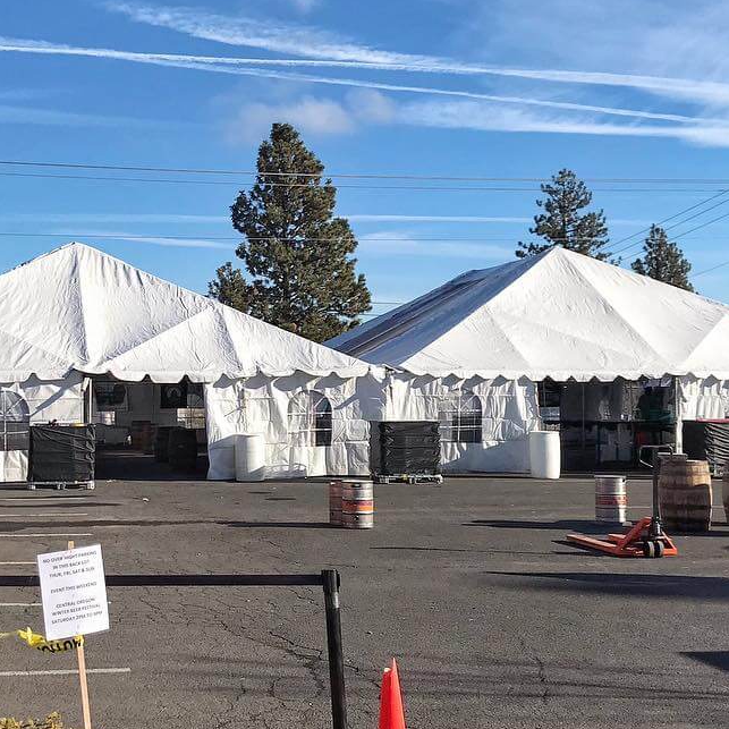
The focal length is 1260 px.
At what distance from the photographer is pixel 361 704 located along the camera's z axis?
316 inches

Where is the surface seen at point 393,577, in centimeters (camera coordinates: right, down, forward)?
(31, 220, 1321)

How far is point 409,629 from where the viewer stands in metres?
10.4

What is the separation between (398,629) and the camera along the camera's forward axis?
10371 millimetres

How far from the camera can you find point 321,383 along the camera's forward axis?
28707 mm

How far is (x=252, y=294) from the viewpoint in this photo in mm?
65065

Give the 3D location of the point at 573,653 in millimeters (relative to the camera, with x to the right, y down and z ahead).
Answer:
(1549, 2142, 9486)

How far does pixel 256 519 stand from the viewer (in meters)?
19.5

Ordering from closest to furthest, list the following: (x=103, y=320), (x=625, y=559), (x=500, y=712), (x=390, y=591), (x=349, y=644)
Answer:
(x=500, y=712), (x=349, y=644), (x=390, y=591), (x=625, y=559), (x=103, y=320)

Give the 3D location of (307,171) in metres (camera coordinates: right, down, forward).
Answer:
(-2.93, -9.97, 64.97)

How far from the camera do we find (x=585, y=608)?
11.4 metres

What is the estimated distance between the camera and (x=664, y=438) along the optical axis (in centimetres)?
3166

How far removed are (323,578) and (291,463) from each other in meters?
22.4

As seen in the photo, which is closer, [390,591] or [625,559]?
[390,591]

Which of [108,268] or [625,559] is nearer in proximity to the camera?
[625,559]

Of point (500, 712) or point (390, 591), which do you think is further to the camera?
point (390, 591)

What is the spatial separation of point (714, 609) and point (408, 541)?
19.0ft

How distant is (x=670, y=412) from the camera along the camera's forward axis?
1224 inches

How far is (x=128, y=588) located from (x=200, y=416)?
30235mm

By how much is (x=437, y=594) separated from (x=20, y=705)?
5075 millimetres

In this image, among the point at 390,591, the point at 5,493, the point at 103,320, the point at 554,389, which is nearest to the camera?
the point at 390,591

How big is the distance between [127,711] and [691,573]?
765 cm

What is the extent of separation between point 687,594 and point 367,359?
806 inches
